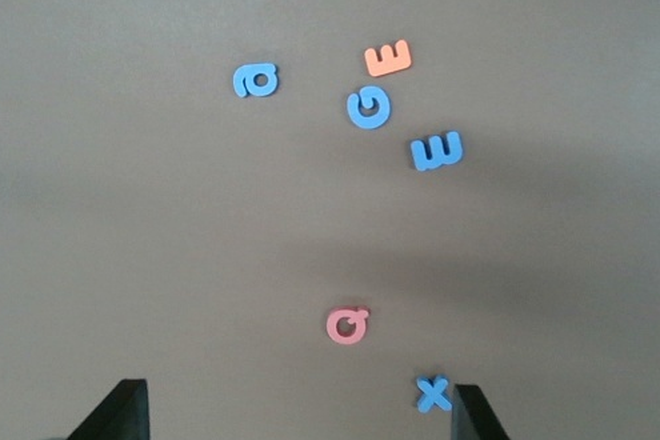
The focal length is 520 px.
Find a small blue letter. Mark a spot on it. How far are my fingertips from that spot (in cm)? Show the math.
Where the fingertips would meet: at (301, 409), depth ≈ 16.4 cm
Small blue letter: at (247, 75), depth ≈ 39.1 cm
Ahead = object depth - fingertip depth = 39.1 - 16.4 = 22.7 cm
Right of the fingertips ≈ -5.5 cm
Down from the fingertips ≈ -16.7 cm
Straight-line distance = sqrt(ahead^2 + right^2 + down^2) = sqrt(22.7^2 + (-5.5)^2 + (-16.7)^2) = 28.7 cm
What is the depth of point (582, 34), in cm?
37.7
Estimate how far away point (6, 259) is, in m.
0.45
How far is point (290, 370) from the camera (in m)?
0.46
